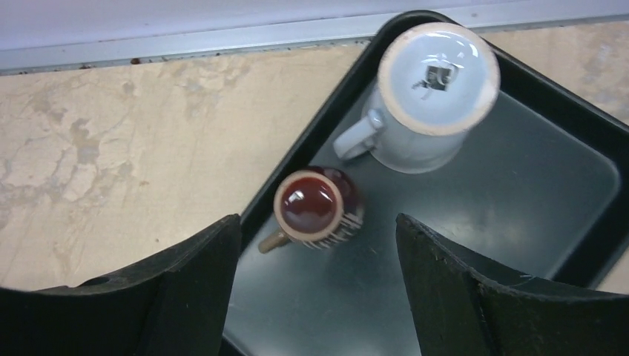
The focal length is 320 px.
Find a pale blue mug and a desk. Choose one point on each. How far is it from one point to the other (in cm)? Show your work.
Pale blue mug: at (438, 78), depth ~ 18.9 cm
Desk: at (111, 148), depth ~ 31.2 cm
Gap across the image ~ 27.5 cm
Depth gap = 31.2 - 18.9 = 12.3 cm
Distance = sqrt(gap across the image**2 + depth gap**2) = sqrt(27.5**2 + 12.3**2) = 30.1 cm
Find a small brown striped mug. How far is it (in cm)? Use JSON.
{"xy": [317, 205], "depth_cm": 19.2}
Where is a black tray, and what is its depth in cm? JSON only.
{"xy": [519, 193], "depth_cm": 25.9}
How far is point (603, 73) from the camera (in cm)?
25.9
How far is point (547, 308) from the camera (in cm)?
5.0
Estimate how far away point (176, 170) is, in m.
0.301
